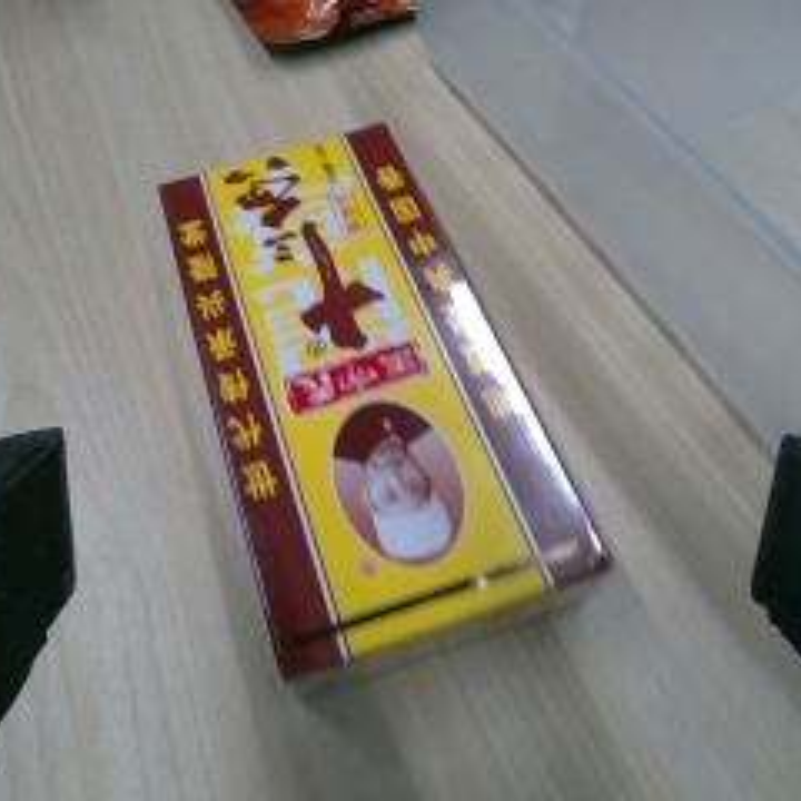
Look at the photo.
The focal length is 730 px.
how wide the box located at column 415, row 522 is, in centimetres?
Around 5.7 cm across.
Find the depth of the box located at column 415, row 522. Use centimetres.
The depth is 12.6 cm.
